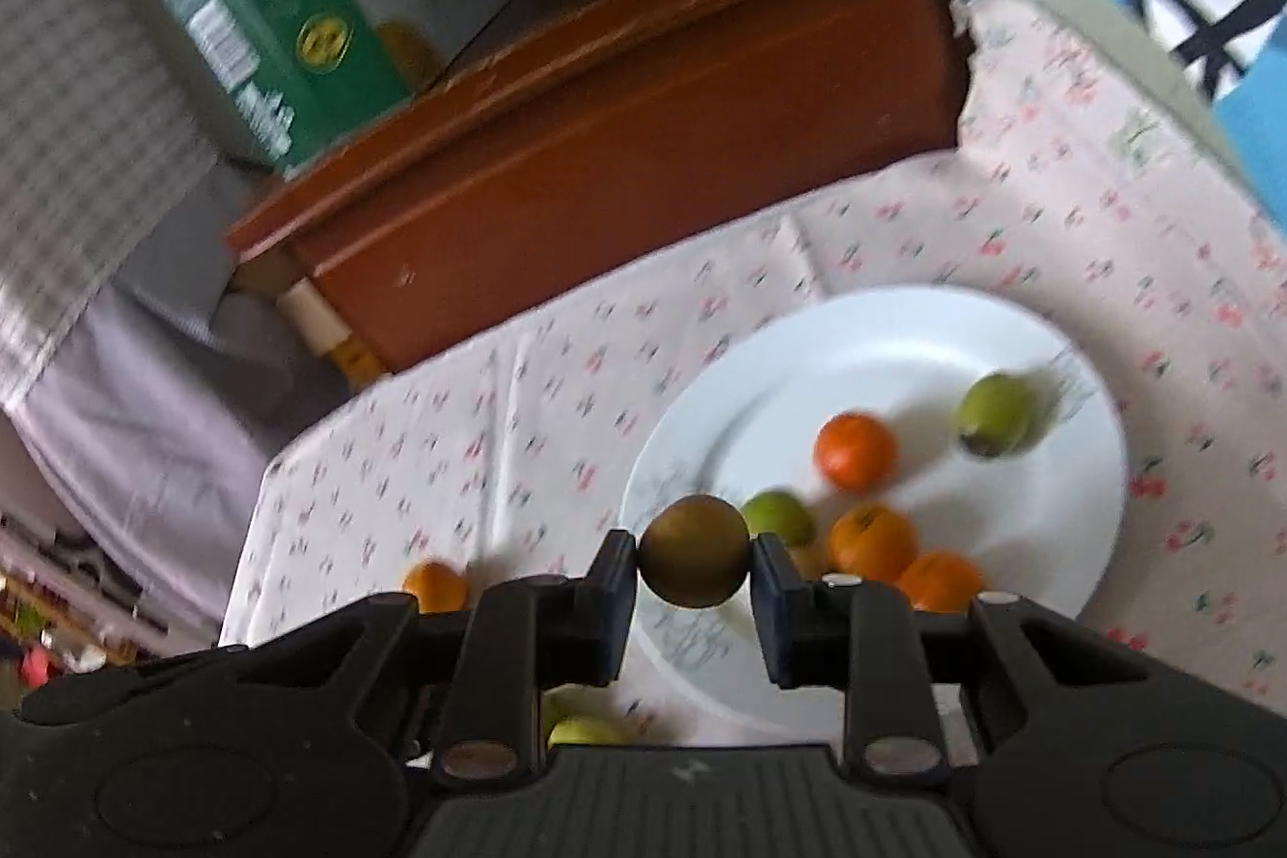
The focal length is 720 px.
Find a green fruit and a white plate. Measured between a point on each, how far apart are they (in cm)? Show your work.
Green fruit: pixel (776, 512), depth ≈ 25.5 cm
White plate: pixel (1038, 516), depth ≈ 23.1 cm
Gap in the image plane ≈ 9.3 cm
Depth gap = 25.5 - 23.1 = 2.4 cm
Straight-line distance = sqrt(gap in the image plane^2 + depth gap^2) = sqrt(9.3^2 + 2.4^2) = 9.6 cm
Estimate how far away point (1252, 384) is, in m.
0.202
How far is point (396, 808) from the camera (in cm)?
4.8
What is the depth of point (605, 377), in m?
0.398
